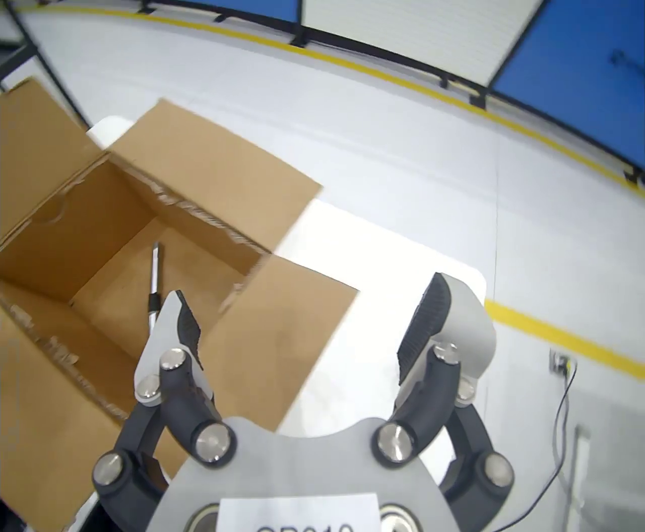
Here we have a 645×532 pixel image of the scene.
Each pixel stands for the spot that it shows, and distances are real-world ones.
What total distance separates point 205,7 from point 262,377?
2.973 m

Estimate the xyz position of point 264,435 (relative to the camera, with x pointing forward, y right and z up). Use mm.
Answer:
(61, -13, -43)

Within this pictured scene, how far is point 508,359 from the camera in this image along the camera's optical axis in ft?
3.443

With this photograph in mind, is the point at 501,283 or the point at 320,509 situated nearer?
the point at 320,509

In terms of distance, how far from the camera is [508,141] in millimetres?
1664

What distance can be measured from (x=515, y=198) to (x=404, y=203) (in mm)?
771

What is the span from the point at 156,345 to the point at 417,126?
77.31 inches

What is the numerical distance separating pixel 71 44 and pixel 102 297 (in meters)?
2.631

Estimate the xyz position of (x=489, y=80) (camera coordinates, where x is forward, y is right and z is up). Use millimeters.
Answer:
(1627, 1271, 1331)

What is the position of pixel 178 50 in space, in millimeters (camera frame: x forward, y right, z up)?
(1684, -1009, 1585)

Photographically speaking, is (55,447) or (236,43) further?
(236,43)

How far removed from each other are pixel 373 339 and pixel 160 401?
1.310 ft

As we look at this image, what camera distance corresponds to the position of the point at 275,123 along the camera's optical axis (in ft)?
4.890

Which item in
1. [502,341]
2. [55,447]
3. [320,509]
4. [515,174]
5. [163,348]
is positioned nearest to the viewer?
[320,509]

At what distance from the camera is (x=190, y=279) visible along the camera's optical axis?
0.430 meters

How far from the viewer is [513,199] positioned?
4.766 ft

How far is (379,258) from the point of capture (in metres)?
0.494

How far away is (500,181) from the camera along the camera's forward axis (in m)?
1.503

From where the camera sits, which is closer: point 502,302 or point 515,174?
point 502,302

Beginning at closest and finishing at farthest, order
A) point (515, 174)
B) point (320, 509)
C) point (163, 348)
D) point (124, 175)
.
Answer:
1. point (320, 509)
2. point (163, 348)
3. point (124, 175)
4. point (515, 174)

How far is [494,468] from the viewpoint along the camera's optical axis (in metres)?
0.063

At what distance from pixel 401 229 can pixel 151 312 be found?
3.841 ft

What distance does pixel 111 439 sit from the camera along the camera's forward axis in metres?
0.209
